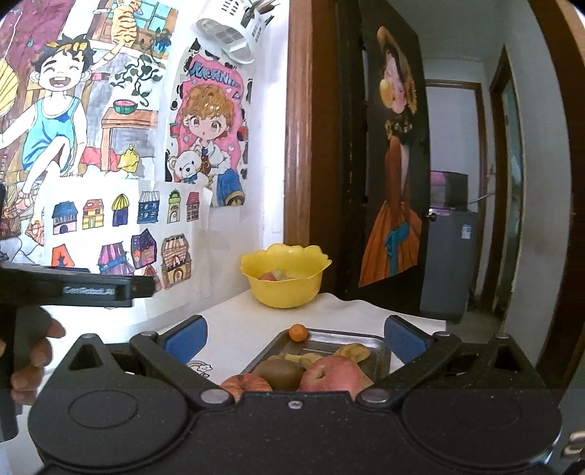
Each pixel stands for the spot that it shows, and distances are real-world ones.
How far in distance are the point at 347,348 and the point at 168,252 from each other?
1.241 feet

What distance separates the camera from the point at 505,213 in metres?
1.803

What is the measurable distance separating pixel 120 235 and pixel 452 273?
6.410 ft

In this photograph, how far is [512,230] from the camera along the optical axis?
176.0 cm

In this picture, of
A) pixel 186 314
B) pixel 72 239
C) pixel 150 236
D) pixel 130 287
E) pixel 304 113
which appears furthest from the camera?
pixel 304 113

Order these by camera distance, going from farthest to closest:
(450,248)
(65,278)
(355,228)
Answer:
(450,248) > (355,228) > (65,278)

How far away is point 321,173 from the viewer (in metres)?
0.766

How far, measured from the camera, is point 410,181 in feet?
4.037

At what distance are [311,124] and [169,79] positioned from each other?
1.294 ft

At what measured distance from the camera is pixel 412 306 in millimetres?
1508

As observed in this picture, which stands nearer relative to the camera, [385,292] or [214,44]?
[214,44]

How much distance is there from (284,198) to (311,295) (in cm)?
28.0

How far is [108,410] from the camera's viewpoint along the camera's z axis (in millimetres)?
42

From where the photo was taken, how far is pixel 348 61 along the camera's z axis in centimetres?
81.8

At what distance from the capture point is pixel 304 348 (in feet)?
1.533

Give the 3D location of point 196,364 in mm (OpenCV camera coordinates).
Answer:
(-160, 184, 398)

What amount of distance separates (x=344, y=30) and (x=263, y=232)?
832mm

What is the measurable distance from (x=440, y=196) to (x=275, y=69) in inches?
73.31

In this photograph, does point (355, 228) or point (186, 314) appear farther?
point (355, 228)

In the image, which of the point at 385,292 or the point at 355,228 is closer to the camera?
the point at 355,228

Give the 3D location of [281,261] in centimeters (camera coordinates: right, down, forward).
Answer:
(-3.7, 2.8, 74.2)

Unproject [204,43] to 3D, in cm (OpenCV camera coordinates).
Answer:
(-20.8, -47.9, 47.0)

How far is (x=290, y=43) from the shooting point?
0.648 m
